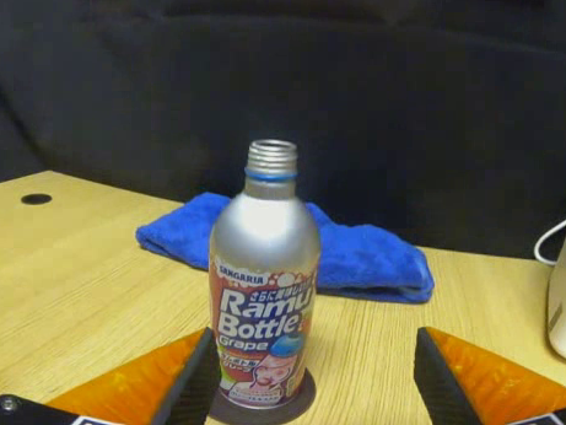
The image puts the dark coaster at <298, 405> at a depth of twenty-four centimetres.
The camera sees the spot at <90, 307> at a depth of thirty-two centimetres.
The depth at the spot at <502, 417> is eight centimetres.
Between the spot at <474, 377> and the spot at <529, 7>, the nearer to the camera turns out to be the spot at <474, 377>.
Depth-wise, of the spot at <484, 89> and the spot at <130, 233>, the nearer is the spot at <484, 89>.
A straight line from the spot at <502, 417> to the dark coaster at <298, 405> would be eighteen centimetres long.
